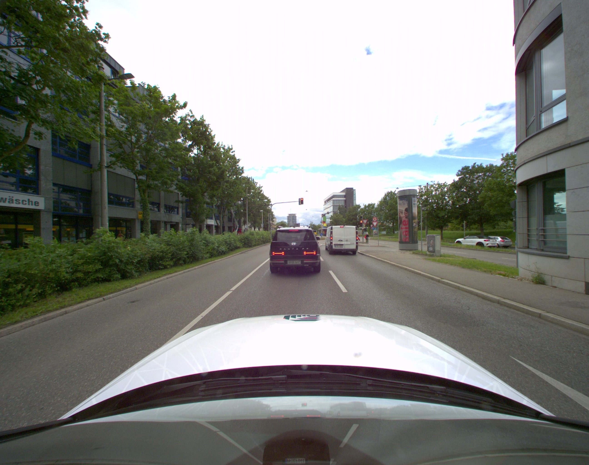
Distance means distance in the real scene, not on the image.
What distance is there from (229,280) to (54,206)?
1528cm

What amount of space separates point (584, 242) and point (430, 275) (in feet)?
10.6

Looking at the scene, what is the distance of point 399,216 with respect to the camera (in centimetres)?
1802

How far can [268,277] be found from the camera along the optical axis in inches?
291

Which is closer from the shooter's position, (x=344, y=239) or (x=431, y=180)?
(x=344, y=239)

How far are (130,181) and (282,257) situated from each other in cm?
2033

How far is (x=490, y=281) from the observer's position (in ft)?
19.7

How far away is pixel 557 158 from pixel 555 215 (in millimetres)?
1394

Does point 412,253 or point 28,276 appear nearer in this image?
point 28,276

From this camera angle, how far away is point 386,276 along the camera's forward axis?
7449 mm

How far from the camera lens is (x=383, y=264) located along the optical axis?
1016cm

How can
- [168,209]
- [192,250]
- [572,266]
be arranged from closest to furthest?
[572,266] < [192,250] < [168,209]

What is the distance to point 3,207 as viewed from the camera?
37.5 ft

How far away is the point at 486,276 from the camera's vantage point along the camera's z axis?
21.5ft

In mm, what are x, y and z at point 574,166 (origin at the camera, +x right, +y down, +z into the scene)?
(6075, -1417, 4856)

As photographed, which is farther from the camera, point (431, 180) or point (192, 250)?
point (431, 180)

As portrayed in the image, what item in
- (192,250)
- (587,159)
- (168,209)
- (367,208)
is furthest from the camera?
(367,208)

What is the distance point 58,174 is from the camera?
14.6m

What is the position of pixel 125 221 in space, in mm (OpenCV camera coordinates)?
(-17965, -1049, 22859)

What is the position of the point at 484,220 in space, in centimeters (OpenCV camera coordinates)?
(3120, -180, 3698)

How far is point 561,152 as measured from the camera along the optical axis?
16.8ft

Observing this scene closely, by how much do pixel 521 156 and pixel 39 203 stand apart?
74.0ft

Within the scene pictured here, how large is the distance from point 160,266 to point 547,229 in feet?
41.6
